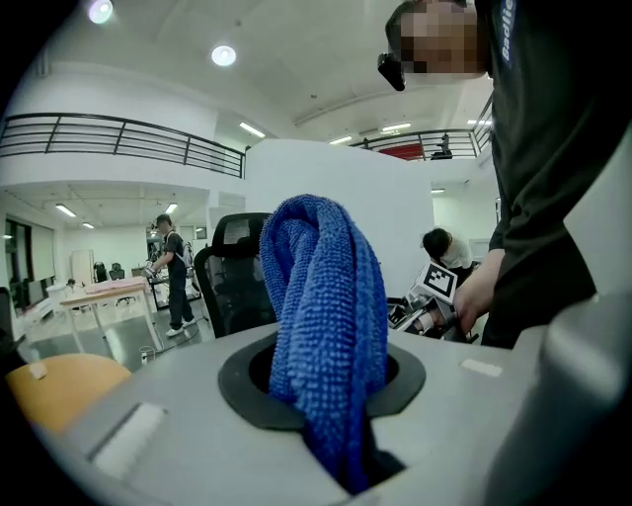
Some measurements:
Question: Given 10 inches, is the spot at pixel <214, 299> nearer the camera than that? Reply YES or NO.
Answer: NO

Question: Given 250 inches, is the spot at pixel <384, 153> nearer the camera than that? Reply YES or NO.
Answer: YES

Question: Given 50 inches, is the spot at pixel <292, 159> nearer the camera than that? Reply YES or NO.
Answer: NO

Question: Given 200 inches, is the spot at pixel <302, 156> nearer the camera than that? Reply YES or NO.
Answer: YES

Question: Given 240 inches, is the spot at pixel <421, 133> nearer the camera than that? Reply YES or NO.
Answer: YES

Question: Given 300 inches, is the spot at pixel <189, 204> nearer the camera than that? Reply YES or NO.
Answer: YES

